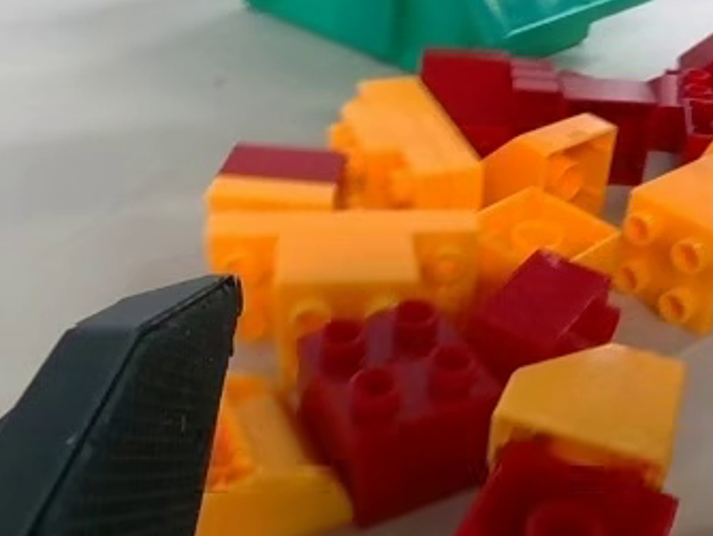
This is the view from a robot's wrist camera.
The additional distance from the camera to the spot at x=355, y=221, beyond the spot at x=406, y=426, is 4 cm.
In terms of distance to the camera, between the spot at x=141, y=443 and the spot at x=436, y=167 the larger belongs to the spot at x=436, y=167.
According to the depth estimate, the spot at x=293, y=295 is 17 cm from the camera.
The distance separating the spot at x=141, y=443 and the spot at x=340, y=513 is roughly 9 cm.
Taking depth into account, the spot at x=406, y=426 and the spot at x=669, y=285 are 9 cm apart.
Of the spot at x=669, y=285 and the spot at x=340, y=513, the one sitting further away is the spot at x=669, y=285.
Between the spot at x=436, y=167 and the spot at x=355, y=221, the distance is 3 cm.
